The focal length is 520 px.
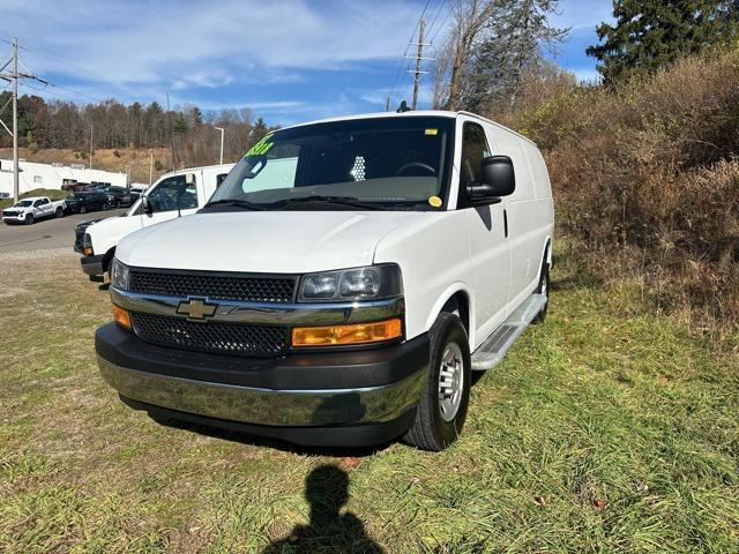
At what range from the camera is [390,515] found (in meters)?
2.67

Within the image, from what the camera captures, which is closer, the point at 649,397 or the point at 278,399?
the point at 278,399

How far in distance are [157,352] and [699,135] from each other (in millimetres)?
9686

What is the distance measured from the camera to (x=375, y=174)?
353 centimetres

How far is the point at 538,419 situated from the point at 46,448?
3.32m

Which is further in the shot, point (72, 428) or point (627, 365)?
point (627, 365)

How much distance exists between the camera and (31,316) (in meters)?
6.97

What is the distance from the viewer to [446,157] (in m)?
3.47

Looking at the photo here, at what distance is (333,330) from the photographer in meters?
2.46

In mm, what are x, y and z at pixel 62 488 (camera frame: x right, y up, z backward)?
(-1734, -1198, -2947)

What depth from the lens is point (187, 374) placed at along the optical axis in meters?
2.66

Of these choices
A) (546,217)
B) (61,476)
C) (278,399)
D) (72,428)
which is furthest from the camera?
(546,217)

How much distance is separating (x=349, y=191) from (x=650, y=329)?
407cm

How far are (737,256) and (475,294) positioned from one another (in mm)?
4903

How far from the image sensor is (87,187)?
6369cm

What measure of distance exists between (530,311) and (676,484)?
229 cm

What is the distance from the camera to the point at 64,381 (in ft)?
15.1

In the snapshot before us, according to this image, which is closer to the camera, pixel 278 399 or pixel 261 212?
pixel 278 399

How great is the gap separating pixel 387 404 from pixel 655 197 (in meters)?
8.10

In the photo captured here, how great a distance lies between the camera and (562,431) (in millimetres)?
3496

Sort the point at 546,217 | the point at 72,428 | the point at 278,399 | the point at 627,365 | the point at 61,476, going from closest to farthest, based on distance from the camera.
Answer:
the point at 278,399 < the point at 61,476 < the point at 72,428 < the point at 627,365 < the point at 546,217

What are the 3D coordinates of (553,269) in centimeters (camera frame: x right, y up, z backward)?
(329, 13, -931)

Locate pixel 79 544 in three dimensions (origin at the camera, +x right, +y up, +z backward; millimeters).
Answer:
(-1395, -1284, -2504)
